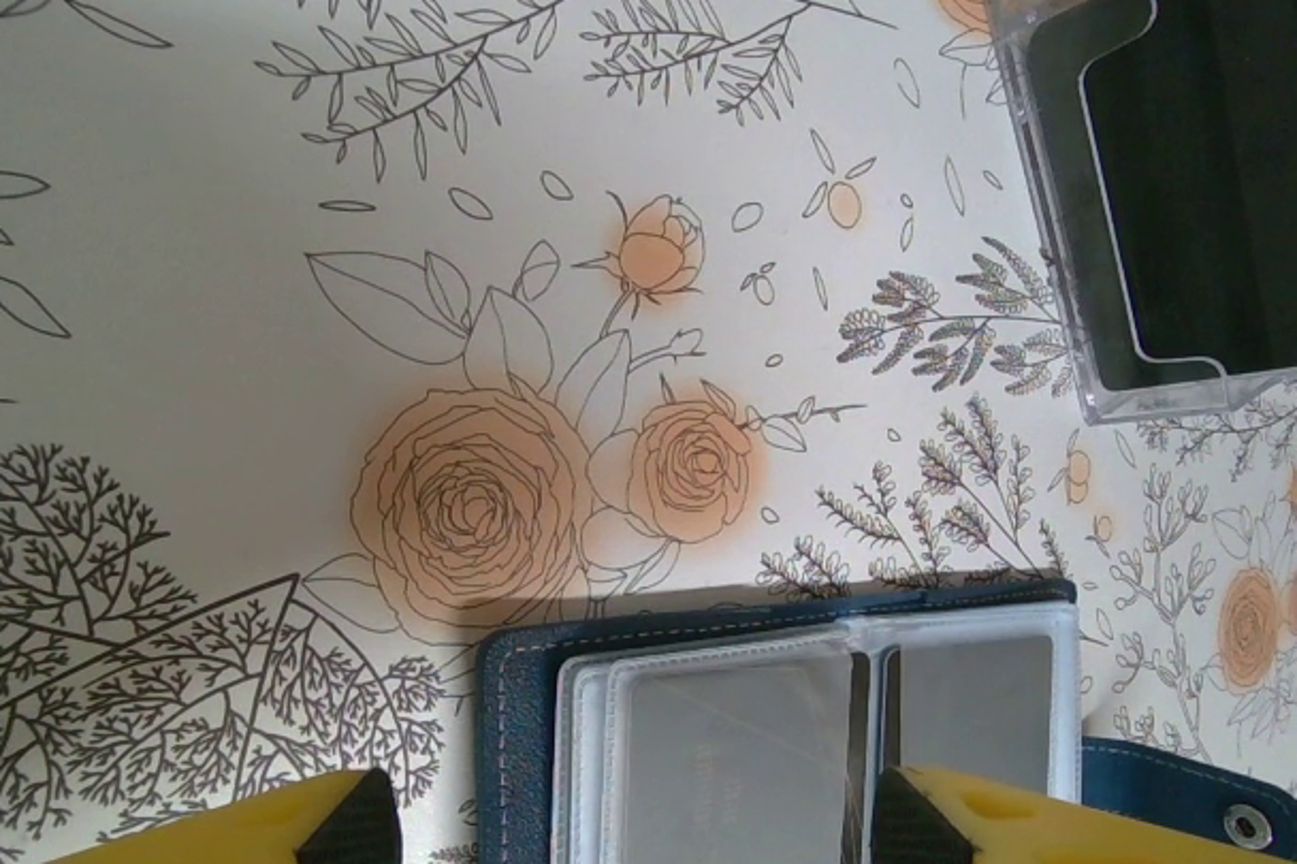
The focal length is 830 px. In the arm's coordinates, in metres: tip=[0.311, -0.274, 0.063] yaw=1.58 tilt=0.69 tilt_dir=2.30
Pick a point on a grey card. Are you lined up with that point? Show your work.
Grey card: at (734, 805)
Going straight down, the gripper lands at: (499, 723)
Gap right in the image ≈ 0.041 m
Gap up in the image ≈ -0.019 m
Image right, in the arm's axes = (cos(yaw), sin(yaw)) = (cos(1.58), sin(1.58)) = (-0.009, 1.000)
Image up, in the arm's axes = (-sin(yaw), cos(yaw)) = (-1.000, -0.009)
Move = gap right * image right + gap up * image up = 0.041 * (-0.009, 1.000) + (-0.019) * (-1.000, -0.009) = (0.019, 0.041) m
Goal = tip + move = (0.311, -0.274) + (0.019, 0.041) = (0.330, -0.233) m
Distance to move = sqrt(0.019^2 + 0.041^2) = 0.045 m
Lined up (within 0.02 m)? 0.045 >= 0.02, so no
